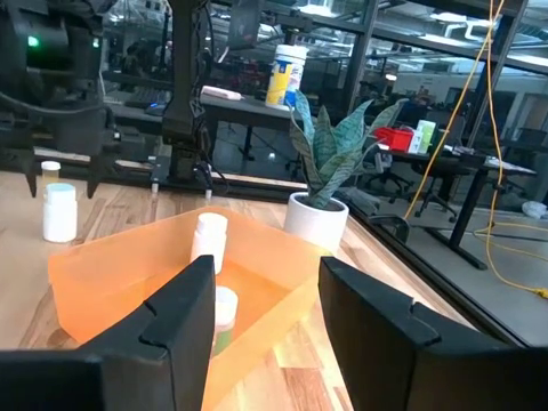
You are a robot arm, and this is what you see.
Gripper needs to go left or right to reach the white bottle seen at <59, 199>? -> left
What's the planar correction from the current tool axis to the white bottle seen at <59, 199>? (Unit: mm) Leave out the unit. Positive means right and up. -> -229, -96
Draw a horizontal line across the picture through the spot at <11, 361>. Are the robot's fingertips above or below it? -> above
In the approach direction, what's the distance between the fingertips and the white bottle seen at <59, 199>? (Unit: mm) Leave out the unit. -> 333
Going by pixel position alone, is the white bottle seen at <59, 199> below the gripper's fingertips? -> no
